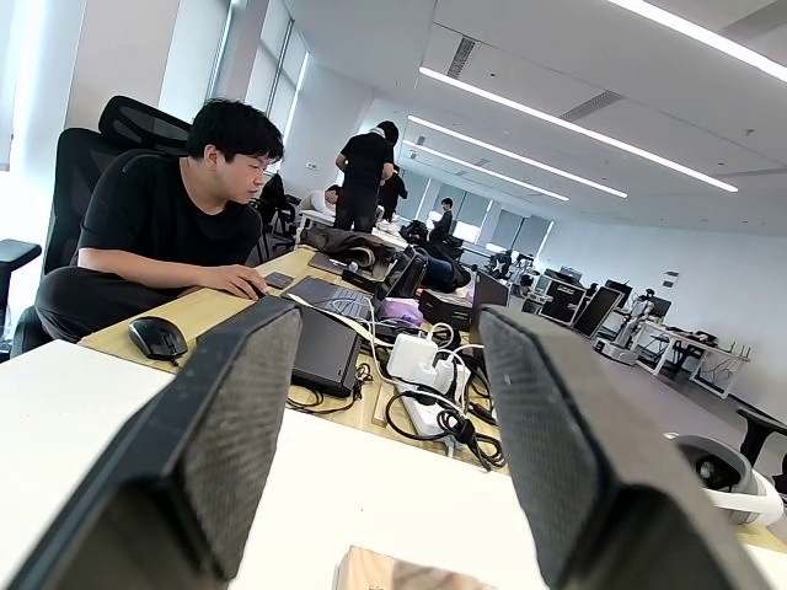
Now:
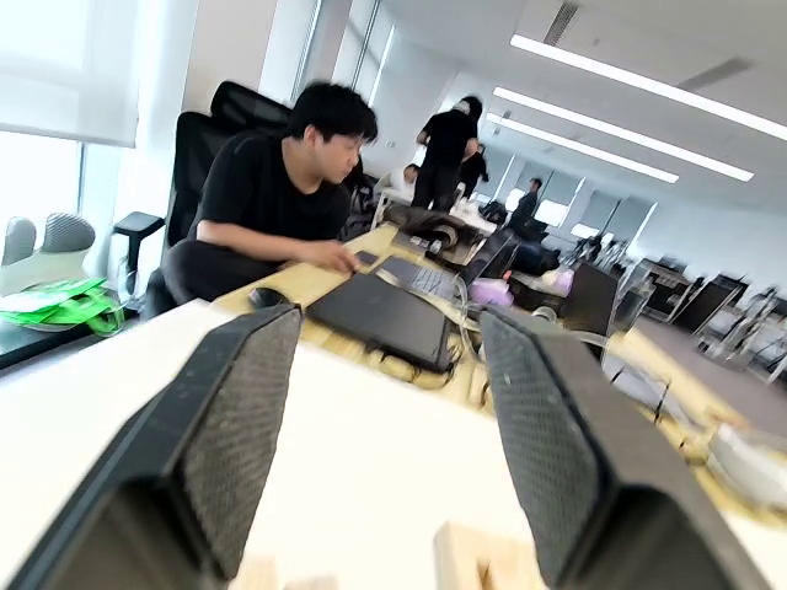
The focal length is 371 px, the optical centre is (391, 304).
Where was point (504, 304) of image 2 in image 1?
[418, 318]
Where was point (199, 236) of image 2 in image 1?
[80, 264]
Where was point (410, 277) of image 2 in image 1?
[325, 297]
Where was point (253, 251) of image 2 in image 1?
[145, 278]
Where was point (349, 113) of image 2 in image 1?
[251, 132]
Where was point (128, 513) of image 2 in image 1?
on the gripper
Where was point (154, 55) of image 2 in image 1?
[33, 71]
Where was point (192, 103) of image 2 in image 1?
[78, 119]
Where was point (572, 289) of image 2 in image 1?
[475, 301]
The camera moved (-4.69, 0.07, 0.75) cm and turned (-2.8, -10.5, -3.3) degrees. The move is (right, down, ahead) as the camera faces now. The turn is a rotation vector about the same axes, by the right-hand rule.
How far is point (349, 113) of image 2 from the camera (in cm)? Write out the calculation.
In image 1: (251, 132)
Lens distortion: small
Without the rotation = (251, 132) rotated by (2.8, 10.5, 3.3) degrees = (332, 113)
Disparity in x = 332 − 349 = -17 px
Pixels from centre = 332 − 391 = -59 px
Depth = (focal length × move right − pixels from centre × move ahead) / disparity = (371 × (-4.69) − (-59) × 0.75) / (-17) = (-1739.99 − (-44.25)) / (-17) = -1695.74 / (-17) = 99.7 cm
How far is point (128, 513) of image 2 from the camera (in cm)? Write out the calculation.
In image 1: it moves with the camera, so can't triangulate
Estimated depth ≈ 4.8 cm
